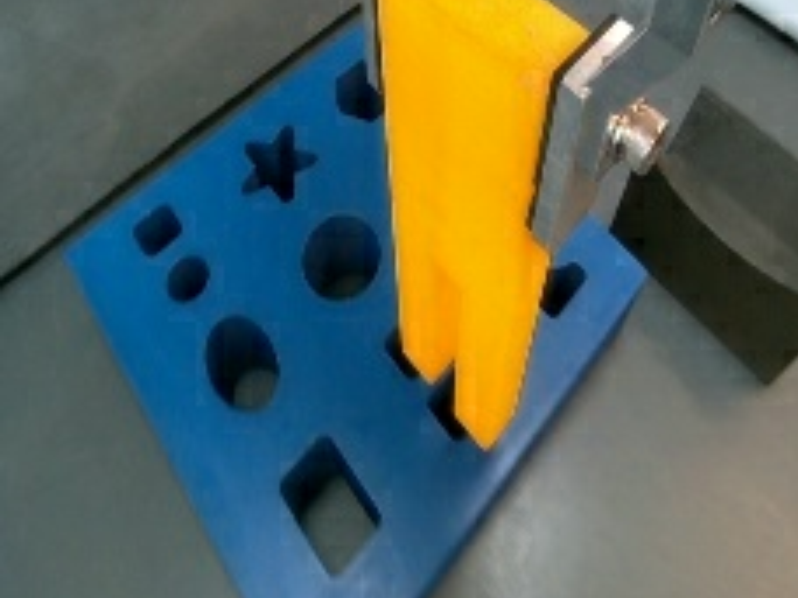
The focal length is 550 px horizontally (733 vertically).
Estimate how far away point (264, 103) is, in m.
0.346
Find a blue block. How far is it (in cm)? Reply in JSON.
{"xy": [264, 250], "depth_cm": 30.0}
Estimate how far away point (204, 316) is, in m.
0.282
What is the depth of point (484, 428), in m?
0.219
